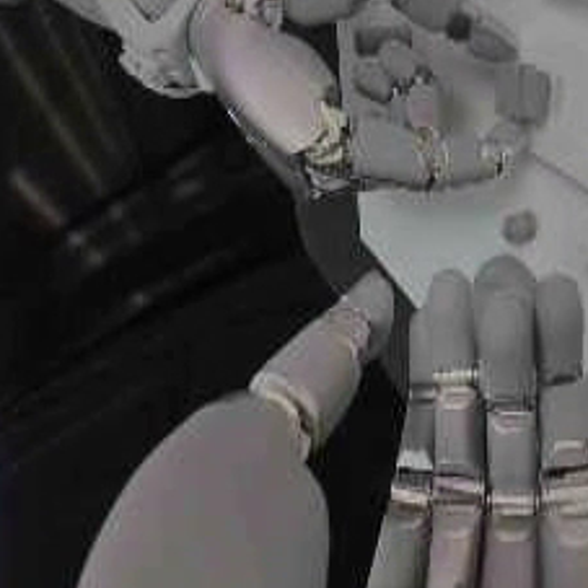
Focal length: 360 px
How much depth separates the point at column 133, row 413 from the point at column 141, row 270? approx. 0.25 metres
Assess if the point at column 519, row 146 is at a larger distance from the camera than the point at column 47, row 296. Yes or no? no
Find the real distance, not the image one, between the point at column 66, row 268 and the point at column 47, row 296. approx. 0.14 metres
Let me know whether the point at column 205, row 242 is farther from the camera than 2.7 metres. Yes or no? no
